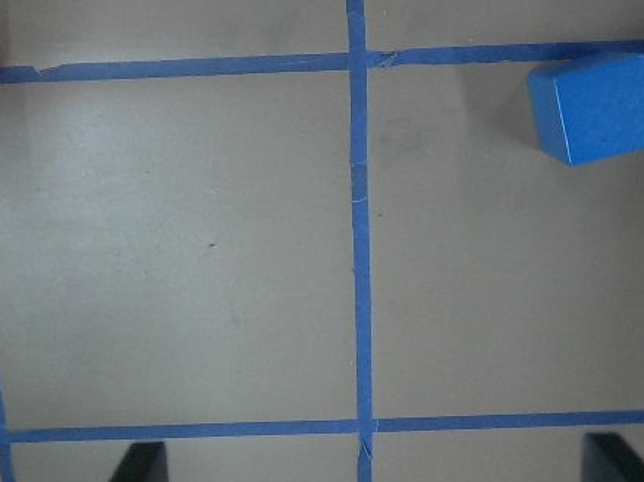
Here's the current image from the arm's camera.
If the blue block located at (591, 103) switched sides relative to the gripper, would it end up on the camera's right?
Answer: no
If the camera pans steadily, which direction, right or left, keeps the blue block located at (591, 103) in view the longest?
Answer: right
